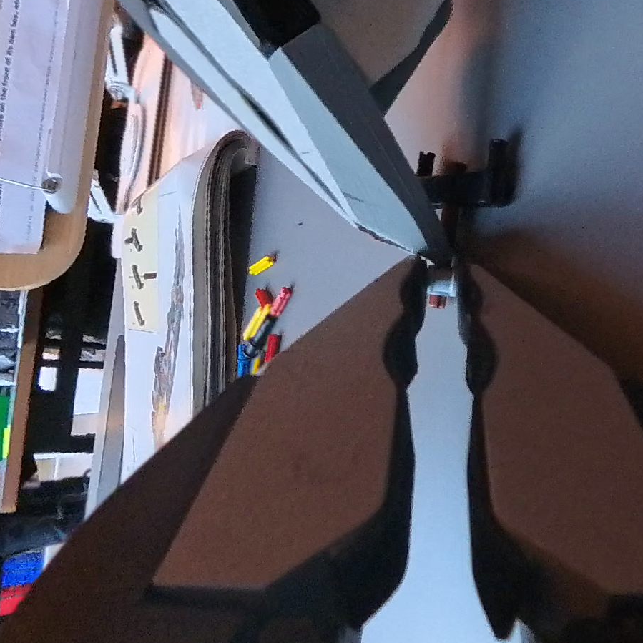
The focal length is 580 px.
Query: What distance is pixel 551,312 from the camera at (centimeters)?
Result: about 12.3 centimeters
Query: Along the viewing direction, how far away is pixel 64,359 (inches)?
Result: about 71.7 inches
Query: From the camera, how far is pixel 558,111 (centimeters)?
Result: about 12.7 centimeters
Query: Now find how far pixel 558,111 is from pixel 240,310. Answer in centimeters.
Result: about 21.3 centimeters
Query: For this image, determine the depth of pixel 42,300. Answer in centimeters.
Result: about 171.8 centimeters
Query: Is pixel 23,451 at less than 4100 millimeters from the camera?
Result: yes
